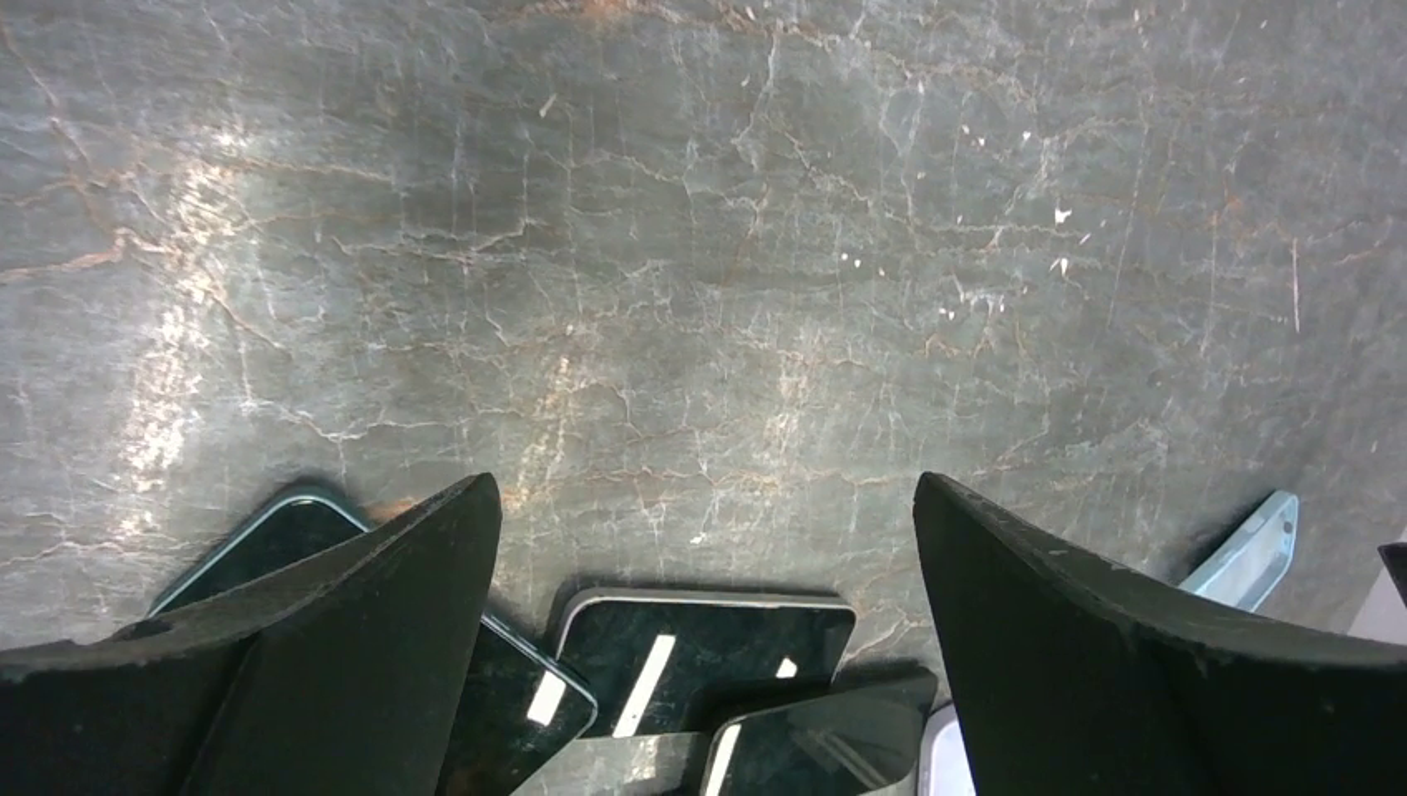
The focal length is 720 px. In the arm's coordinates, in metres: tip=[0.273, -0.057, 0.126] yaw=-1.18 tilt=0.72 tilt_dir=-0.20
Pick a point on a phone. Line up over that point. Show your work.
Phone: pixel (676, 654)
Spot straight below the gripper: (560, 362)
Error right in the image ≈ 0.038 m
Error up in the image ≈ -0.131 m
Image right, in the arm's axes = (cos(yaw), sin(yaw)) = (cos(-1.18), sin(-1.18)) = (0.381, -0.925)
Image up, in the arm's axes = (-sin(yaw), cos(yaw)) = (0.925, 0.381)
Move = error right × image right + error up × image up = 0.038 × (0.381, -0.925) + (-0.131) × (0.925, 0.381) = (-0.107, -0.085) m
Goal = tip + move = (0.273, -0.057) + (-0.107, -0.085) = (0.166, -0.142) m
Length of the move = √((-0.107)² + (-0.085)²) = 0.137 m
Already lined up (within 0.02 m)? 0.137 ≥ 0.02, so no
